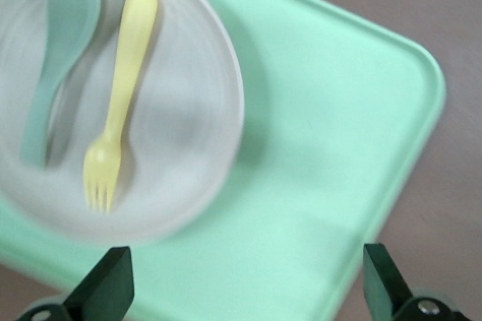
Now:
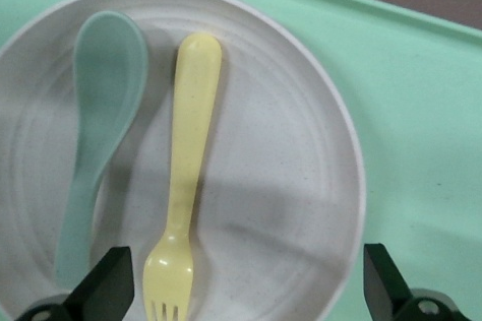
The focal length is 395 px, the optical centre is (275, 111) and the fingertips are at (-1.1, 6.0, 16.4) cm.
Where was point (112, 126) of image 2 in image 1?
[71, 49]
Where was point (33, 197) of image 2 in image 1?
[8, 96]
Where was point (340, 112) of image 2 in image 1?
[231, 57]
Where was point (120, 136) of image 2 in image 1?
[76, 57]
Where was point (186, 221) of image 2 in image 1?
[120, 127]
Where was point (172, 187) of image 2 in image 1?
[111, 101]
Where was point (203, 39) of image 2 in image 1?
out of view
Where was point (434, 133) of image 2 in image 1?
[311, 86]
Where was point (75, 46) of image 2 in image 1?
out of view
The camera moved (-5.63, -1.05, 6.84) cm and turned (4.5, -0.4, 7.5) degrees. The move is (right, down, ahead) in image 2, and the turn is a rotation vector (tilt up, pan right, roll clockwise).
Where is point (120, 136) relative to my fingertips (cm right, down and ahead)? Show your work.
Match in image 1: (76, 57)
Lens distortion: small
With the camera's turn undone = (76, 57) rotated by (-4.5, 0.4, -7.5) degrees = (77, 114)
Disparity in x = 77 - 120 = -43 px
Pixels from centre = 77 - 275 = -198 px
Depth = (focal length * move right - pixels from centre * move ahead) / disparity = (395 * (-5.63) - (-198) * 6.84) / (-43) = (-2223.85 - (-1354.32)) / (-43) = -869.53 / (-43) = 20.2 cm
Right of the camera = (x - centre x) * depth / focal length = (120 - 275) * 20.2 / 395 = -7.9 cm
Down from the camera = (y - centre y) * depth / focal length = (136 - 111) * 20.2 / 395 = 1.3 cm
Offset = (right, down, depth) - fingertips = (-7.9, 1.3, 20.2) - (-1.1, 6.0, 16.4) = (-6.8, -4.7, 3.8) cm
If I closed now, would that point be between the fingertips? no
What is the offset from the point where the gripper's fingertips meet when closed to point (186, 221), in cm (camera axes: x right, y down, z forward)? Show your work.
Match in image 1: (120, 127)
Lens distortion: small
With the camera's turn undone = (120, 127) rotated by (-4.5, 0.4, -7.5) degrees = (127, 178)
Disparity in x = 127 - 186 = -59 px
Pixels from centre = 127 - 275 = -148 px
Depth = (focal length * move right - pixels from centre * move ahead) / disparity = (395 * (-5.63) - (-148) * 6.84) / (-59) = (-2223.85 - (-1012.32)) / (-59) = -1211.53 / (-59) = 20.5 cm
Right of the camera = (x - centre x) * depth / focal length = (186 - 275) * 20.5 / 395 = -4.6 cm
Down from the camera = (y - centre y) * depth / focal length = (221 - 111) * 20.5 / 395 = 5.7 cm
Offset = (right, down, depth) - fingertips = (-4.6, 5.7, 20.5) - (-1.1, 6.0, 16.4) = (-3.5, -0.3, 4.1) cm
If I closed now, would that point be between the fingertips? no
